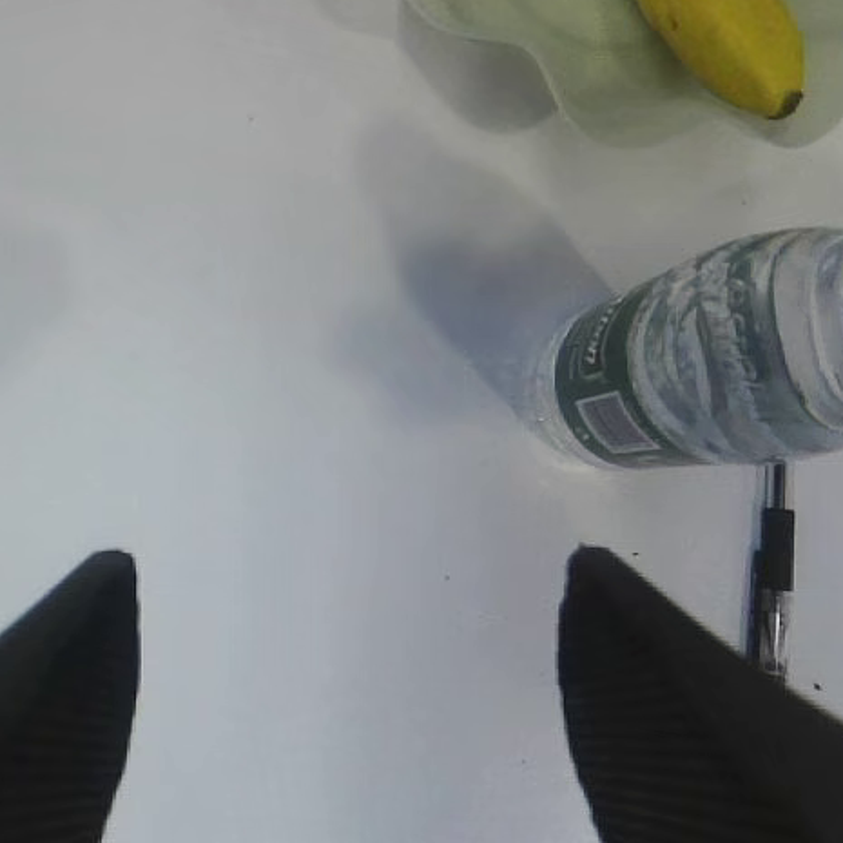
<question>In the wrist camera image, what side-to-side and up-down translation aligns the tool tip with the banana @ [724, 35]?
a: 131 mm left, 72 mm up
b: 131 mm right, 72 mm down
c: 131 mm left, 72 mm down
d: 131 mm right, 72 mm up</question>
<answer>d</answer>
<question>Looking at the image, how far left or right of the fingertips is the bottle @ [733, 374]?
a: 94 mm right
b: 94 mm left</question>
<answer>a</answer>
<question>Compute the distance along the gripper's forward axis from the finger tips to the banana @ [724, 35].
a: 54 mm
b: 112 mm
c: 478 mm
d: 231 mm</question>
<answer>d</answer>
